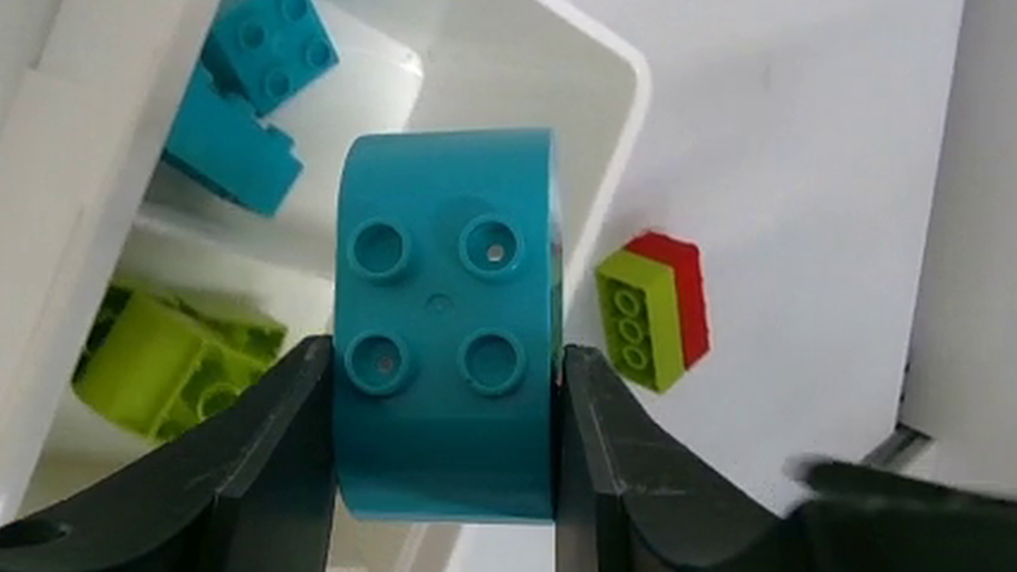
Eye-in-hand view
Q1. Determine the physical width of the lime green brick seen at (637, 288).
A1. 3.6 cm

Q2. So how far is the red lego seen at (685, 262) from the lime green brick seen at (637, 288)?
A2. 2.6 cm

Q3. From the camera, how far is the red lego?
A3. 43.2 cm

